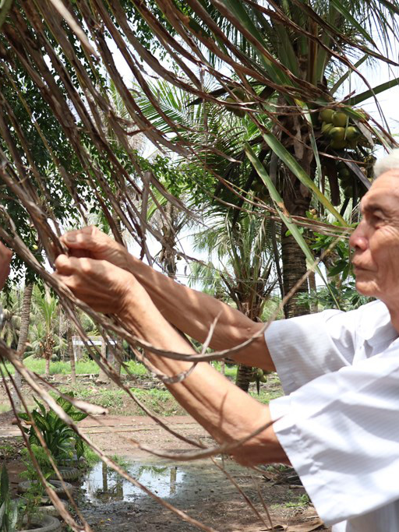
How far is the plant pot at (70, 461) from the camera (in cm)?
819.5
